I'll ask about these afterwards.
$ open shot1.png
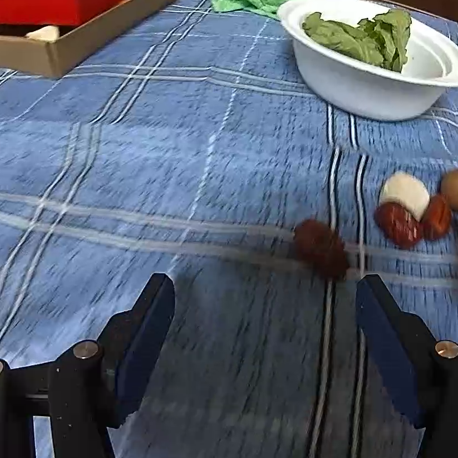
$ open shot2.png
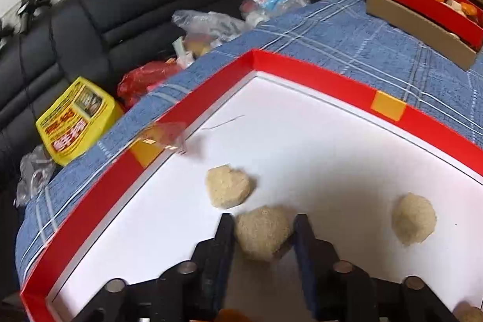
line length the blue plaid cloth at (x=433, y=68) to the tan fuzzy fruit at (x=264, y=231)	30cm
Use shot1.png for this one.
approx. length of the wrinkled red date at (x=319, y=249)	3cm
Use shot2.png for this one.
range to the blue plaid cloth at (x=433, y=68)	23cm
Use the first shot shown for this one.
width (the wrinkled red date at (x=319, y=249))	2cm
